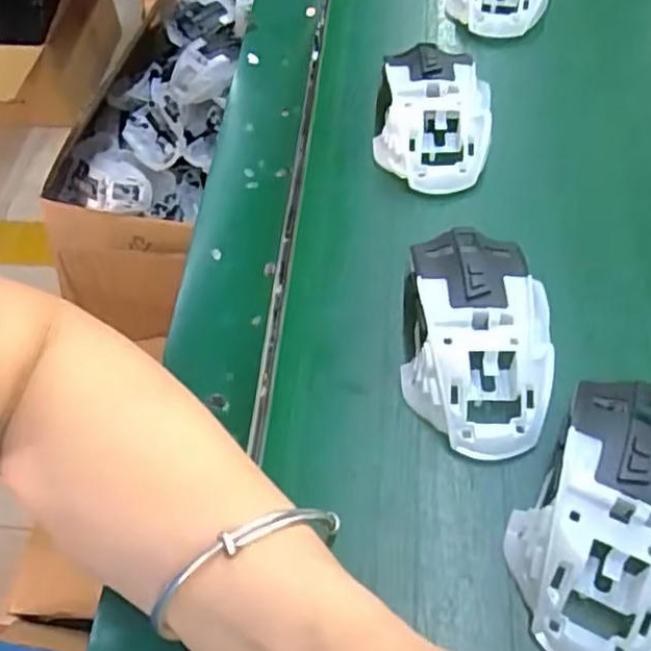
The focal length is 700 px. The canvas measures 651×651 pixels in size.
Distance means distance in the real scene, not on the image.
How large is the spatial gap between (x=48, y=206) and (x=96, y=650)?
27.26 inches

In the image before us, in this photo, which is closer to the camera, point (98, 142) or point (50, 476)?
point (50, 476)

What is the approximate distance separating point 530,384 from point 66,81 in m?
1.377

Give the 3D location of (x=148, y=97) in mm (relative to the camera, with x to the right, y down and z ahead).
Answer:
(-230, -296, 892)

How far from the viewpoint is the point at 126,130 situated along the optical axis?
0.886 meters

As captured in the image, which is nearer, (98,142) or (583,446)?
(583,446)

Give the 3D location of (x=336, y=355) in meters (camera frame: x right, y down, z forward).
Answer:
(0.006, 0.015, 0.345)

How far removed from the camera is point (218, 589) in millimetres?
220

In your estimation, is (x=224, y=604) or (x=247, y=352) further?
(x=247, y=352)

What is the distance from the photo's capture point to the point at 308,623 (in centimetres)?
20.0

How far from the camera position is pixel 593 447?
0.276 metres

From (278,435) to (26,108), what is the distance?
1.416m

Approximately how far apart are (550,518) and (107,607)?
0.586 ft

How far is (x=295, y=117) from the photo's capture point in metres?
0.433

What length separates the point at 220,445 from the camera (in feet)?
0.858

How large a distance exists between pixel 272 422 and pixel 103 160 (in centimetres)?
61.4

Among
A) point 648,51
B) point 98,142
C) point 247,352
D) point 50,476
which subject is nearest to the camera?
point 50,476

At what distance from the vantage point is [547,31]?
0.485 m

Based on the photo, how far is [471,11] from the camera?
0.469 m

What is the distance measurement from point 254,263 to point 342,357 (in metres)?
0.073

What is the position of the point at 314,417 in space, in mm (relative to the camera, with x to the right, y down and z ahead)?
(-5, 42, 325)

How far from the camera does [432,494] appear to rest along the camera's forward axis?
0.303 m

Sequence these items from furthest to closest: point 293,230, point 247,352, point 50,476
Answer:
point 293,230 → point 247,352 → point 50,476
